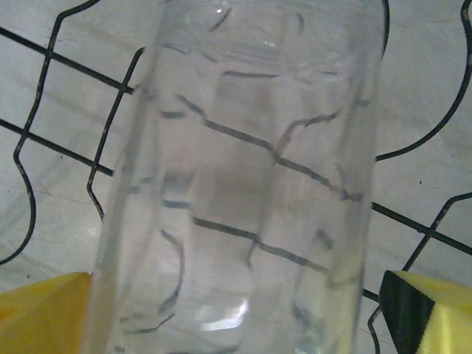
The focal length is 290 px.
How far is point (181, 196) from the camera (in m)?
0.152
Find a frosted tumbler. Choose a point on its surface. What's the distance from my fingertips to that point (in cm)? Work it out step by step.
Where the fingertips would meet: at (237, 287), depth ≈ 9.3 cm
Frosted tumbler: at (231, 252), depth ≈ 15.5 cm
Ahead = object depth − fingertip depth = 15.5 − 9.3 = 6.2 cm
Right of the fingertips ≈ -0.2 cm
Down from the fingertips ≈ 0.5 cm
Distance = √(ahead² + right² + down²) = √(6.2² + (-0.2)² + 0.5²) = 6.2 cm
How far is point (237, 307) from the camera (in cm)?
16.1
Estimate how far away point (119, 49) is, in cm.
14.1
